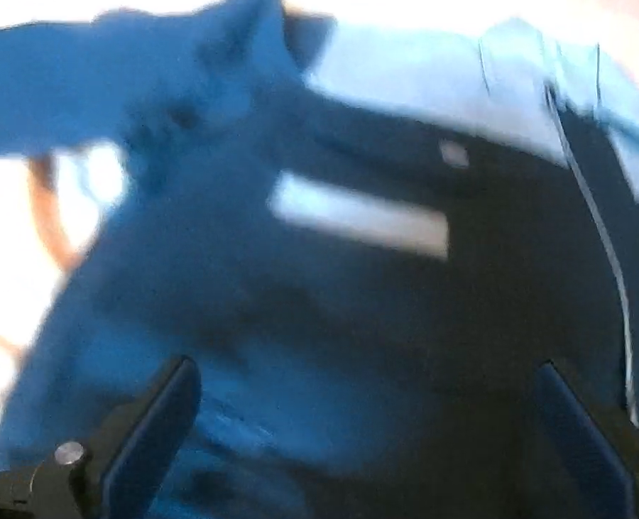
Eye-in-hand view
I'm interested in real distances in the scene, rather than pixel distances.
The distance of the point at (x=99, y=458) from the point at (x=621, y=485) is about 3.7 inches.
From the point at (x=128, y=427) to the point at (x=620, y=435) it is 3.8 inches.
Of the point at (x=620, y=435) and the point at (x=516, y=49), nearest the camera position is the point at (x=620, y=435).
In the depth comparison of the point at (x=128, y=427) and the point at (x=621, y=485), the closer one is the point at (x=621, y=485).
